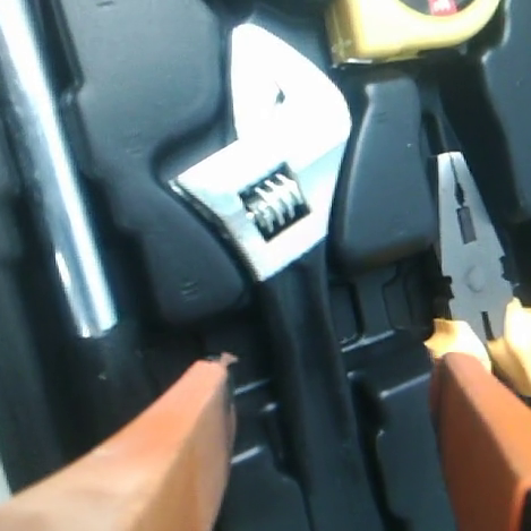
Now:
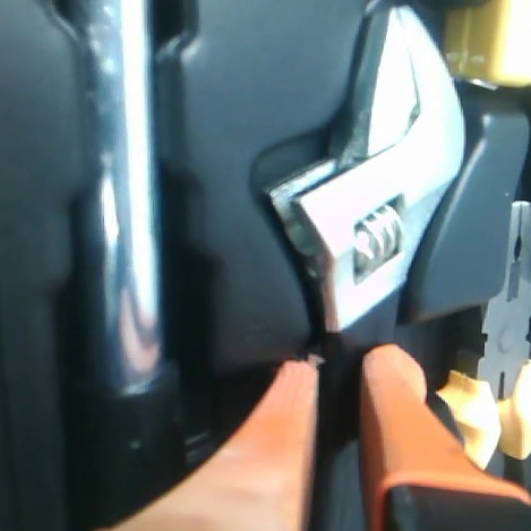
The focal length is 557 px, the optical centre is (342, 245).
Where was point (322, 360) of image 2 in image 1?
moved
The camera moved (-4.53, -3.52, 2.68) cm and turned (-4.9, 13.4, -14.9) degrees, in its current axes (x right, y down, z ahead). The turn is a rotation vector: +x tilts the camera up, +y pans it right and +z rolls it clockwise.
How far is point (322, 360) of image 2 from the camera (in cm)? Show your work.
In image 1: it moved, so can't triangulate
Depth ≈ 10.8 cm
